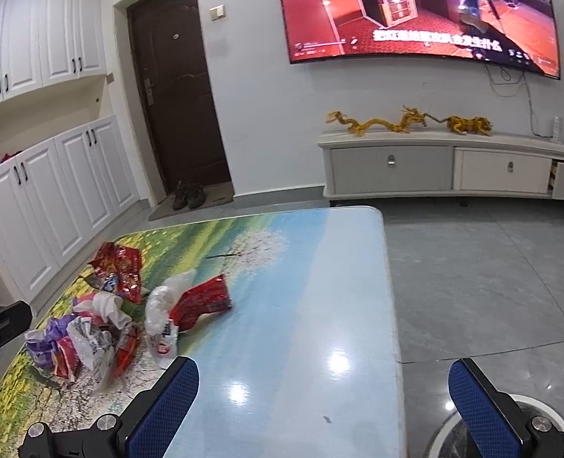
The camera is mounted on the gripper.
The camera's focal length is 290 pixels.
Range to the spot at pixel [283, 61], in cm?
140.5 centimeters
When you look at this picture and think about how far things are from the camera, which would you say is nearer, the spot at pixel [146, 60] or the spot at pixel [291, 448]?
the spot at pixel [291, 448]
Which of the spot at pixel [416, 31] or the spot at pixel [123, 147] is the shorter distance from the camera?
the spot at pixel [416, 31]
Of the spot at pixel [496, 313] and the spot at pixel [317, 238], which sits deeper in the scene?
the spot at pixel [496, 313]
